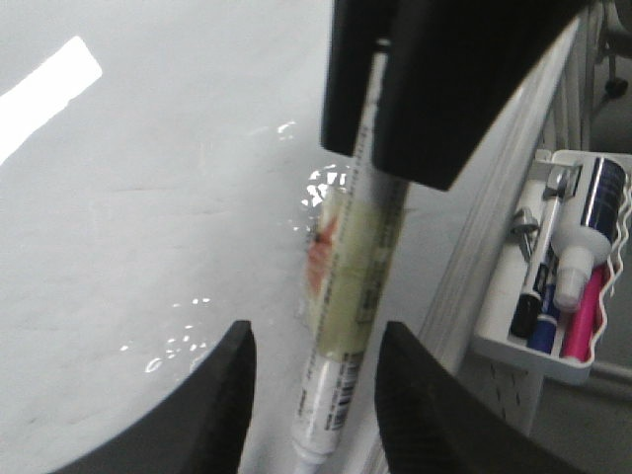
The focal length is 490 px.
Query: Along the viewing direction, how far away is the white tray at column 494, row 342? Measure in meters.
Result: 0.368 m
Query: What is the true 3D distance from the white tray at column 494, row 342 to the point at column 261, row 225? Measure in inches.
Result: 9.7 in
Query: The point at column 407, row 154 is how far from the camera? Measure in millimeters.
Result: 103 mm
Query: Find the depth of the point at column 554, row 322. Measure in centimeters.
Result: 37.3 cm
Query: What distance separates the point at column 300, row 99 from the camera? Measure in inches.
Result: 9.3 in
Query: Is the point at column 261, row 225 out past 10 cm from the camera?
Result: Yep
